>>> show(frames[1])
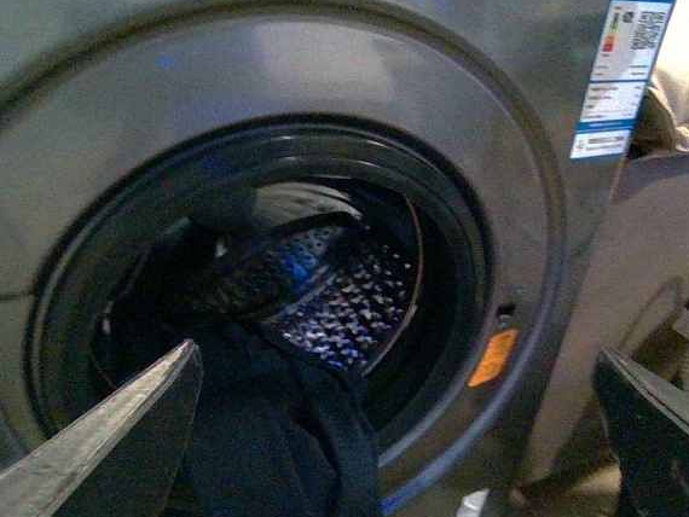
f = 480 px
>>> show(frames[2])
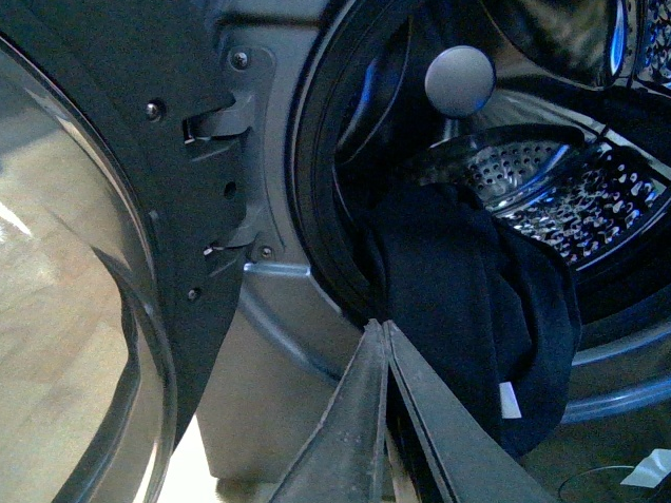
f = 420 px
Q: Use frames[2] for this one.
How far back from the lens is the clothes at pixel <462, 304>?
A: 0.366 m.
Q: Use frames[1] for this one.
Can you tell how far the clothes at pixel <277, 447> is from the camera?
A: 0.430 m.
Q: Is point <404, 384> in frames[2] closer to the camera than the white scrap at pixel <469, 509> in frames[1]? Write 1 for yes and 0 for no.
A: 1
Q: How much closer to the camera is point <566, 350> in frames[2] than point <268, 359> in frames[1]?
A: 0.138 m.
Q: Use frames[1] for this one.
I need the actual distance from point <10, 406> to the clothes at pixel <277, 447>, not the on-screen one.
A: 0.214 m.
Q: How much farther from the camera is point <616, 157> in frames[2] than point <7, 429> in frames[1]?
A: 0.338 m.
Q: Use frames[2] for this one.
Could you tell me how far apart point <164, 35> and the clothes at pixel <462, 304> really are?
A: 0.294 m.
